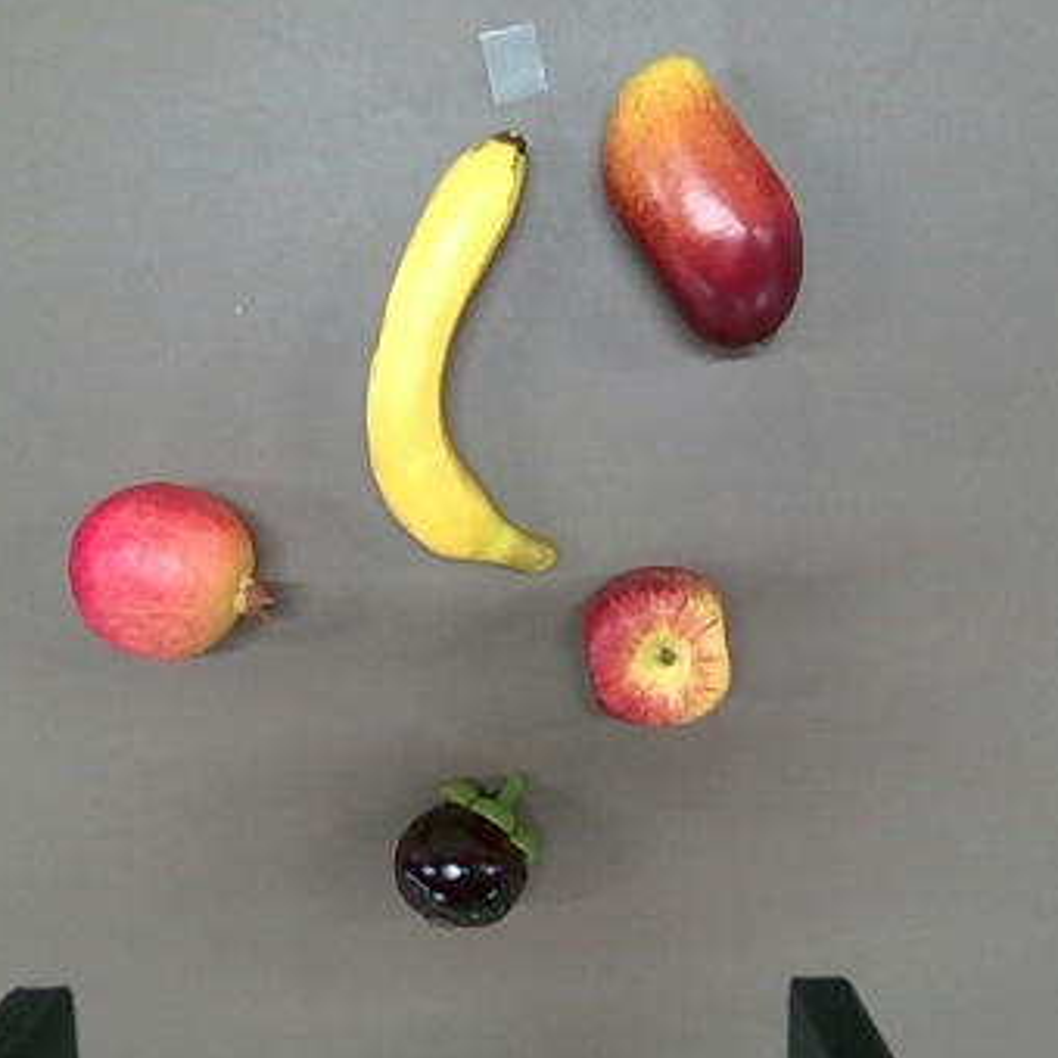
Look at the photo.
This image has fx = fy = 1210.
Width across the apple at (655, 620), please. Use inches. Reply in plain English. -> Side to side, the width of the apple at (655, 620) is about 2.4 inches.
